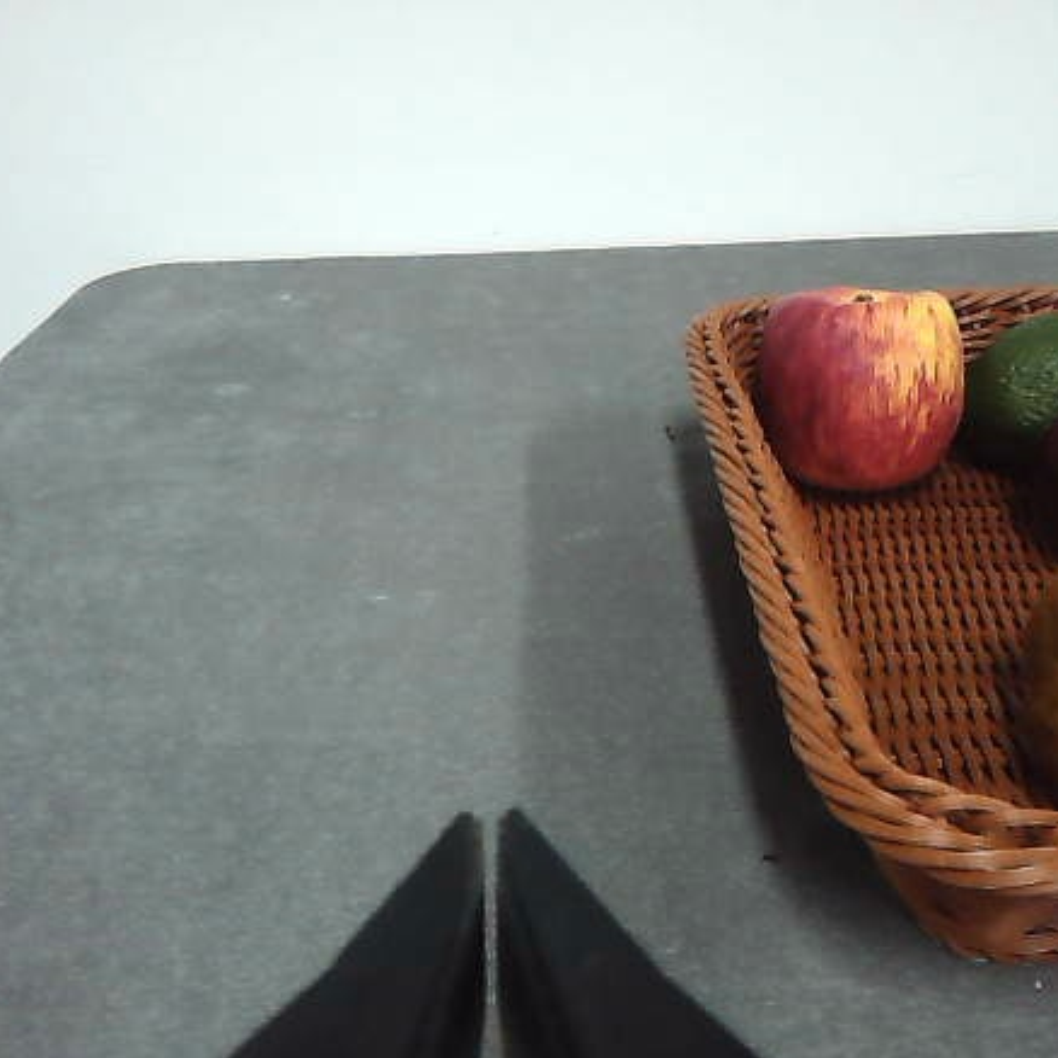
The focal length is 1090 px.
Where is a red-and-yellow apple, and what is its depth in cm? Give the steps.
Position in the image: (856, 392)
Edges: (757, 388), (962, 388)
Size in pixels = 962 - 757 = 205 px
Real size ≈ 6.7 cm
Distance from the camera = focal length × real size / size in pixels = 1090 × 6.7 / 205 = 35.6 cm
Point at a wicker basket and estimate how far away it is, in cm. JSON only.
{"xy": [894, 597], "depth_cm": 34.4}
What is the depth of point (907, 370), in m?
0.359
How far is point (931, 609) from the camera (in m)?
0.338
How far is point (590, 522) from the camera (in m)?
0.412
